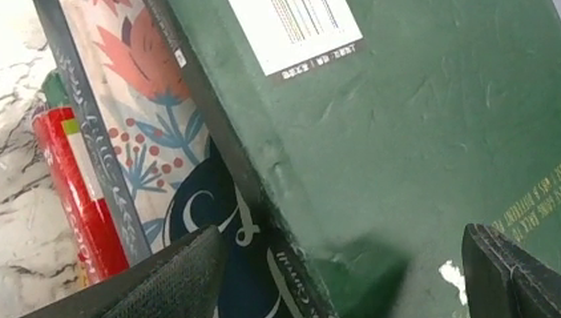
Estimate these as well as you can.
<question>How do point column 224, row 123 and point column 166, row 103 compare, which is closer to the camera?</question>
<answer>Pretty sure it's point column 224, row 123.</answer>
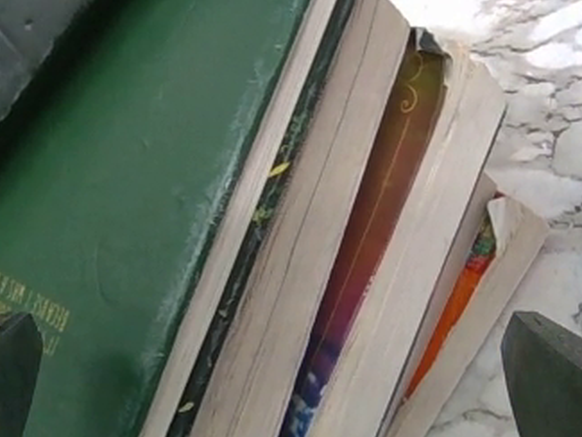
<question>How do point column 285, row 353 and point column 525, row 342 compare, which is closer to the camera?</question>
<answer>Pretty sure it's point column 525, row 342.</answer>
